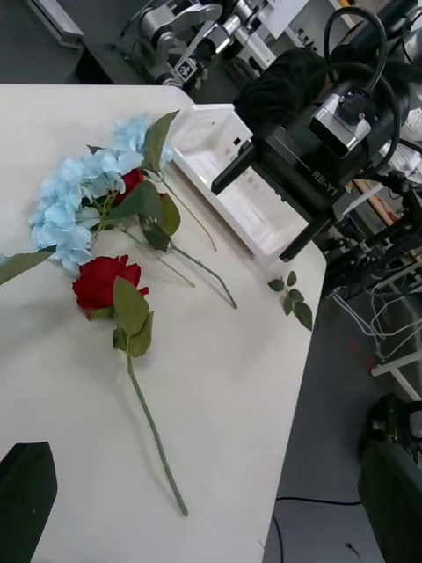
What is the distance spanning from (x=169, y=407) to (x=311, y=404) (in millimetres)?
1824

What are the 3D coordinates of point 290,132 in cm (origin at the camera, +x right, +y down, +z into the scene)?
(7.9, -14.5, 33.2)

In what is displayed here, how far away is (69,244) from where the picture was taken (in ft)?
1.344

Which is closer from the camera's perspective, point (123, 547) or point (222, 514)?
point (123, 547)

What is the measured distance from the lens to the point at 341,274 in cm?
116.5

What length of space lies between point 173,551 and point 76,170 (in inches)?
17.16

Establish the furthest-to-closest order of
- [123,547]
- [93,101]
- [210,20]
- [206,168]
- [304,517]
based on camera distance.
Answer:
[210,20]
[304,517]
[206,168]
[93,101]
[123,547]

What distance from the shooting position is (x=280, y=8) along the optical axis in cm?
252.5

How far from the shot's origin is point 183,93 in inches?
41.25

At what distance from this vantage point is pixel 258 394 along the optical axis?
559mm

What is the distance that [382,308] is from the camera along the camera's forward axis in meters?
3.638

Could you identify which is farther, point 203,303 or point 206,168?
point 206,168

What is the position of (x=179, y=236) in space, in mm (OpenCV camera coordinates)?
(-55, -85, 645)

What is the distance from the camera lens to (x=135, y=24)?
296.9 cm

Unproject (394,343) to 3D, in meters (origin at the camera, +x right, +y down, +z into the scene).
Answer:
(1.834, 0.613, 3.395)

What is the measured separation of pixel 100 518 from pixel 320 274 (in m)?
0.855

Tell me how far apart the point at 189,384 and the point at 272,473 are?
0.584 ft

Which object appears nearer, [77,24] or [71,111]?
[71,111]

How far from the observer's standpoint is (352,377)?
8.317 feet

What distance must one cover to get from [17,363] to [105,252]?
205 millimetres

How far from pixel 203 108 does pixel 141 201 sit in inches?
17.57

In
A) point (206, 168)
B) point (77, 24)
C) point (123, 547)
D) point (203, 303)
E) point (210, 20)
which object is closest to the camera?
point (123, 547)

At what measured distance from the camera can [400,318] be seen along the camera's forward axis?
3.902 metres
